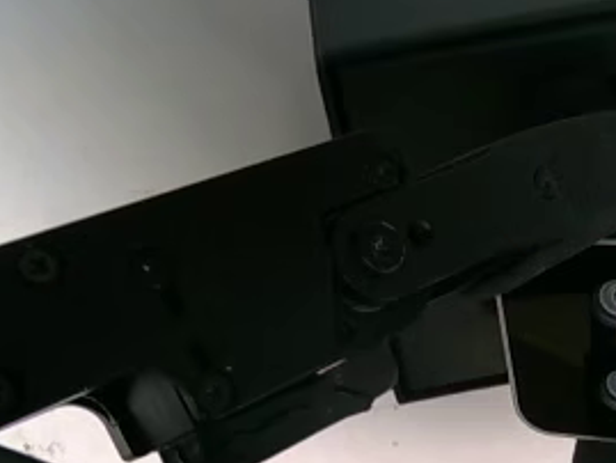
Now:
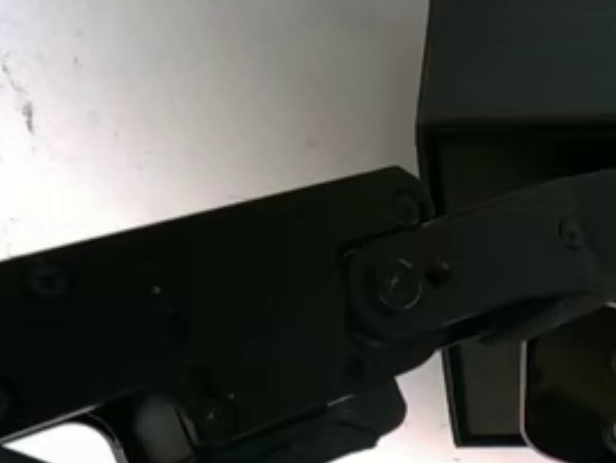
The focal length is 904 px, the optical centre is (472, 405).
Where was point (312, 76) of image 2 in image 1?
[198, 51]
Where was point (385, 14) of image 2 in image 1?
out of view
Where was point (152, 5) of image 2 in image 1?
out of view
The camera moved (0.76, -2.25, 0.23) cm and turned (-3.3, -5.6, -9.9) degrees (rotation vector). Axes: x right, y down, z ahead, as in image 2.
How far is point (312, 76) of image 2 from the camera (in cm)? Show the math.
Match in image 1: (198, 51)
Lens distortion: small
Corrected for the turn = (198, 51) rotated by (3.3, 5.6, 9.9) degrees = (355, -37)
Shift in y = -37 - 76 = -113 px
Pixels from centre = -37 - 405 = -442 px
Depth = (focal length * move down - pixels from centre * move ahead) / shift = (904 * (-2.25) - (-442) * 0.23) / (-113) = (-2034 - (-101.66)) / (-113) = -1932.34 / (-113) = 17.1 cm
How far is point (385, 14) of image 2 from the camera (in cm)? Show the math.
Match in image 1: out of view, so can't triangulate
Depth ~ 15.8 cm
